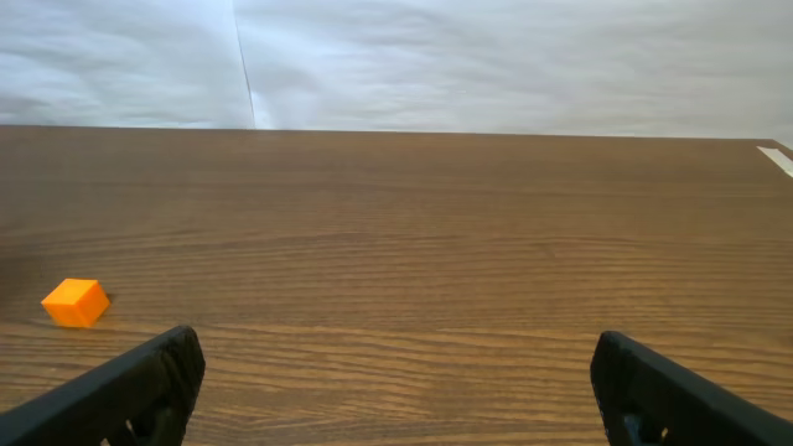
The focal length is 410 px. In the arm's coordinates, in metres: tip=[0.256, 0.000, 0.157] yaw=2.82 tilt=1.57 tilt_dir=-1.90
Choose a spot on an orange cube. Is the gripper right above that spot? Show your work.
Orange cube: pixel (76, 302)
Where the gripper would land: below the image
Gap right in the image ≈ -0.246 m
Gap up in the image ≈ 0.135 m
Image right, in the arm's axes = (cos(yaw), sin(yaw)) = (cos(2.82), sin(2.82)) = (-0.949, 0.316)
Image up, in the arm's axes = (-sin(yaw), cos(yaw)) = (-0.316, -0.949)
Move = gap right × image right + gap up × image up = -0.246 × (-0.949, 0.316) + 0.135 × (-0.316, -0.949) = (0.191, -0.206) m
New position = tip + move = (0.256, 0.000) + (0.191, -0.206) = (0.447, -0.206) m
Length of the move = √(0.191² + (-0.206)²) = 0.281 m
Lined up (within 0.02 m)? 0.281 ≥ 0.02, so no
